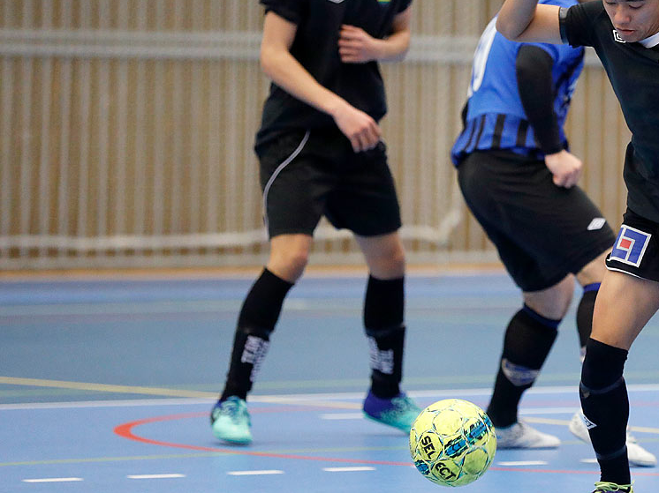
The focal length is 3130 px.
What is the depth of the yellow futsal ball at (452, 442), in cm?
832.8
